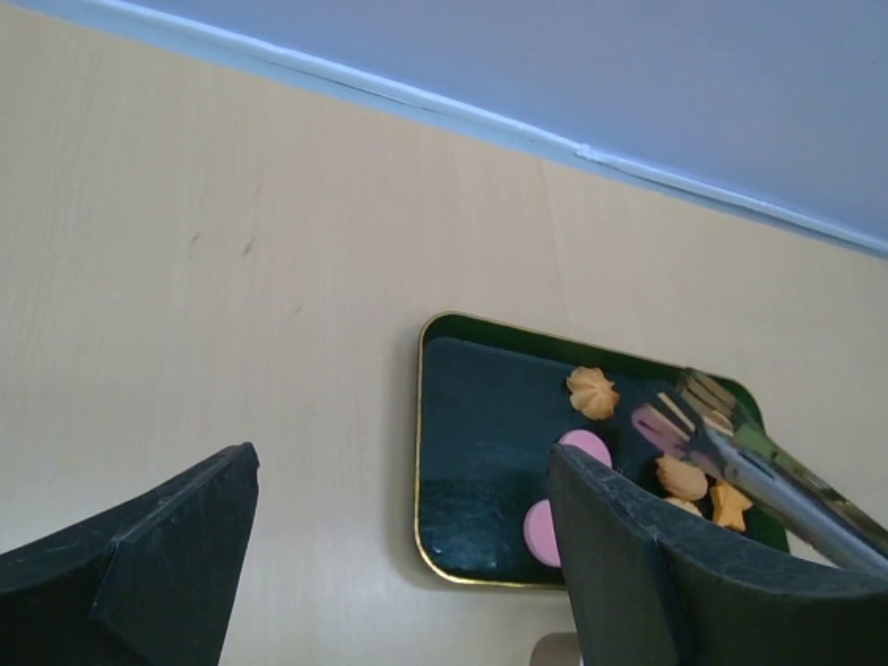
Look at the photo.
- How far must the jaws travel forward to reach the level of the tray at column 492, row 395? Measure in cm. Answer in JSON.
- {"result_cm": 19.2}
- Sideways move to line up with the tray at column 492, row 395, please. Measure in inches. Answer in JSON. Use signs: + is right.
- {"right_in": 2.1}
